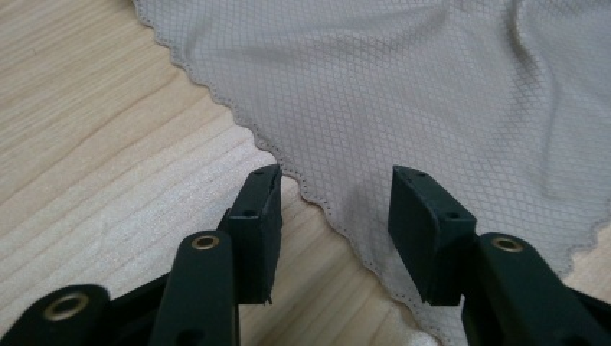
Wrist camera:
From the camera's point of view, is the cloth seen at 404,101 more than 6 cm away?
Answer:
yes
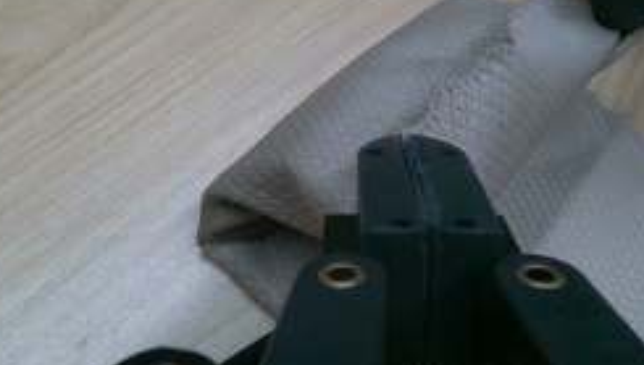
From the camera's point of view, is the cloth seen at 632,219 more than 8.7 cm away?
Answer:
yes
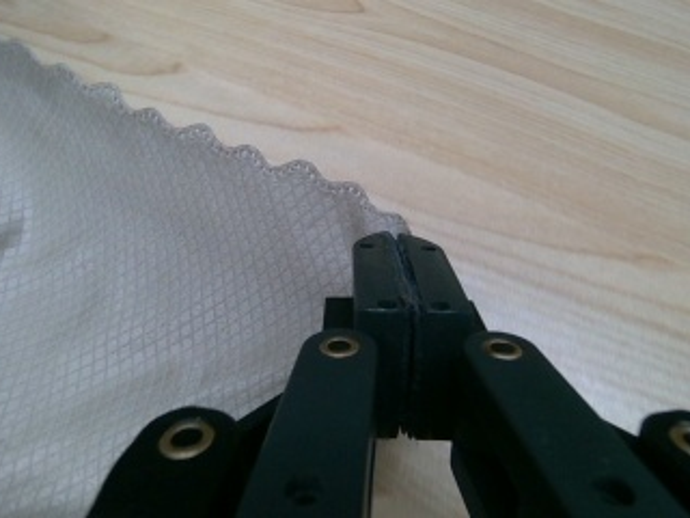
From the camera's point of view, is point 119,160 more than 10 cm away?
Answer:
yes
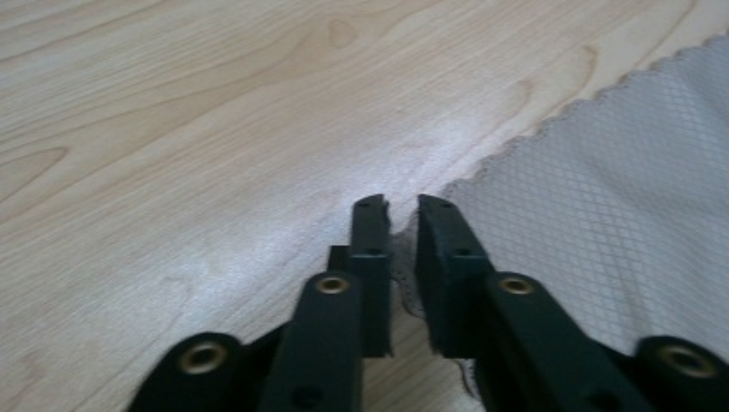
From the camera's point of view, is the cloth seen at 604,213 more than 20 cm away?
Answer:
no
